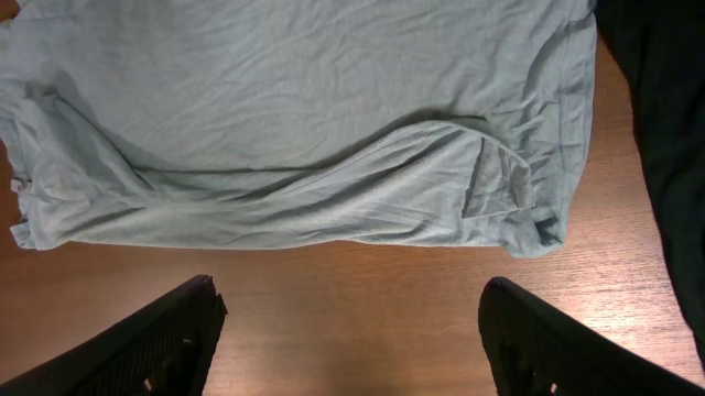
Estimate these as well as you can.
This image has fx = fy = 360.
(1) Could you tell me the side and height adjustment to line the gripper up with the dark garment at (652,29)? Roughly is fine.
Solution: For the TCP to aim directly at the dark garment, the required in-plane correction is 0.25 m right and 0.08 m up.
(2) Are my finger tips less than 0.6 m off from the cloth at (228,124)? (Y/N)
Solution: Y
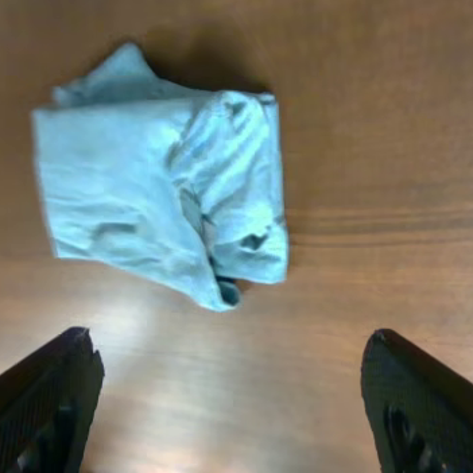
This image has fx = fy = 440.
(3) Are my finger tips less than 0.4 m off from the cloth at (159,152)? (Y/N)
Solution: Y
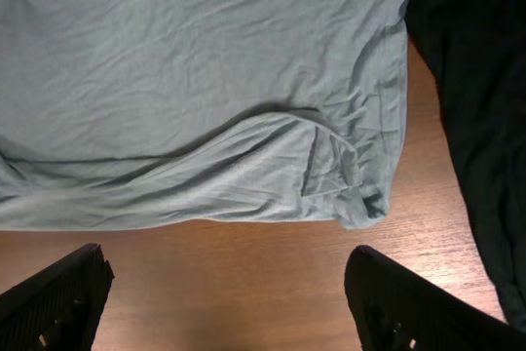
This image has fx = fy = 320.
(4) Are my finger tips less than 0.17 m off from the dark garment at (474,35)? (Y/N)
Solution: N
